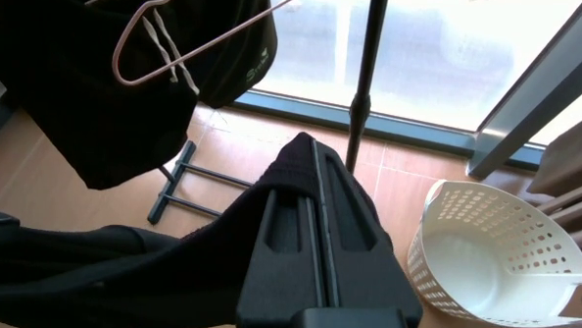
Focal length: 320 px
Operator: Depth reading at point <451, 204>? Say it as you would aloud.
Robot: One hundred twelve centimetres.
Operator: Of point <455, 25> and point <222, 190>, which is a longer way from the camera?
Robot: Point <222, 190>.
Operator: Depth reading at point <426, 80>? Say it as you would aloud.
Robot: One hundred twenty-three centimetres.
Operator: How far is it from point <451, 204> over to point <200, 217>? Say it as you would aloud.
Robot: Ninety-seven centimetres.
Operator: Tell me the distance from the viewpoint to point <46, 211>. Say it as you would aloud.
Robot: One hundred forty-one centimetres.
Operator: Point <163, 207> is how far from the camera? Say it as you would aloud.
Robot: One hundred thirty-six centimetres.
